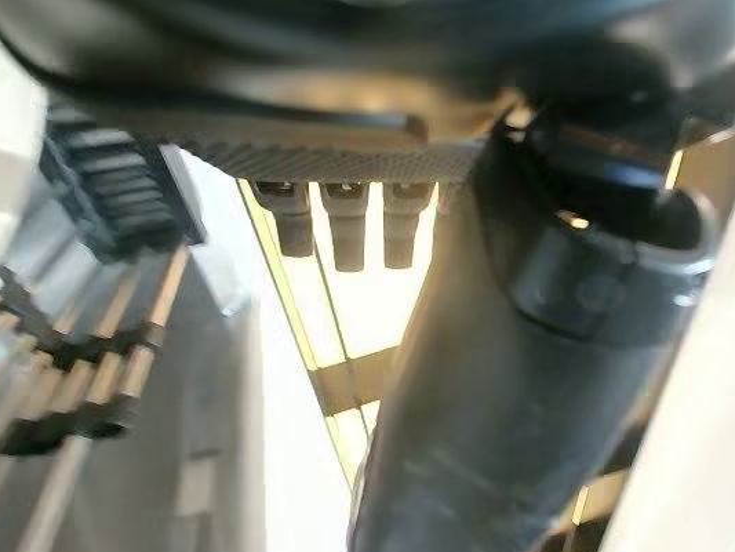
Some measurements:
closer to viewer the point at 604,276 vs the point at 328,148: The point at 604,276
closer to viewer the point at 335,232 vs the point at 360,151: The point at 360,151
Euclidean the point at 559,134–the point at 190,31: 1.8 in
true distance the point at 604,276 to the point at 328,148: 1.8 in
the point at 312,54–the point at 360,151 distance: 0.7 in
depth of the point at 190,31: 2.0 in
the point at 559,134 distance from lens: 2.2 in
